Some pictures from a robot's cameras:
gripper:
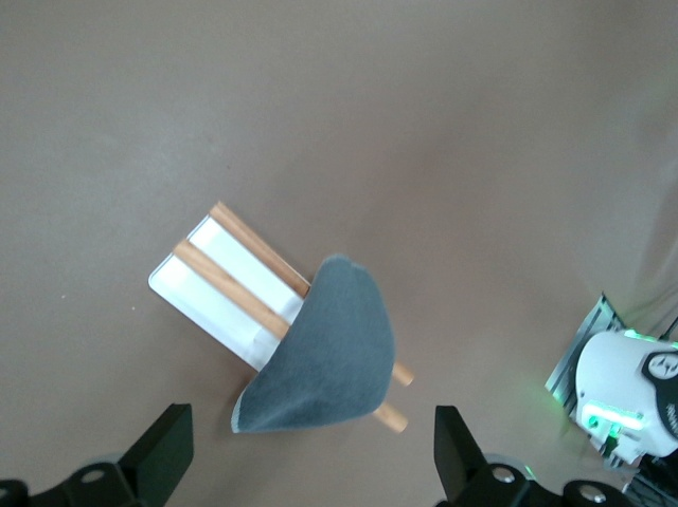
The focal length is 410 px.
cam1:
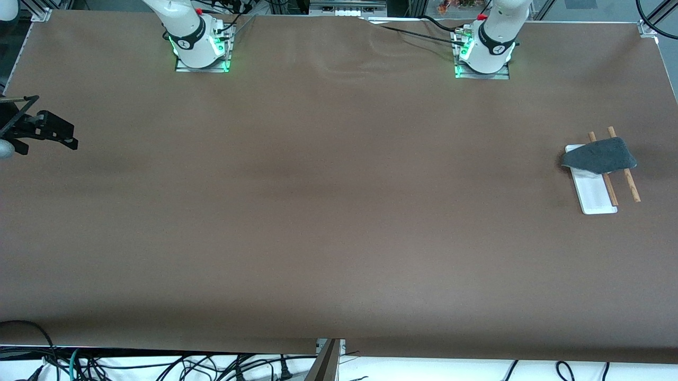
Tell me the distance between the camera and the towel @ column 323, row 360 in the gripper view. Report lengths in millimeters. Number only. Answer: 309
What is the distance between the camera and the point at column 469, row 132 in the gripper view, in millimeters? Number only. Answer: 561
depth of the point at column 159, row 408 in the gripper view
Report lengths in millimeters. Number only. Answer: 386
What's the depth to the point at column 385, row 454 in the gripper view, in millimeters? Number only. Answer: 486
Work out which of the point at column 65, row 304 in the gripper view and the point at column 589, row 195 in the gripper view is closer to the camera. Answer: point at column 65, row 304 in the gripper view
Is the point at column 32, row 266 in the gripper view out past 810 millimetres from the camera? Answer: nope
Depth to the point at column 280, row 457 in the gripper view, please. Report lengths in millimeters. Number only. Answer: 433
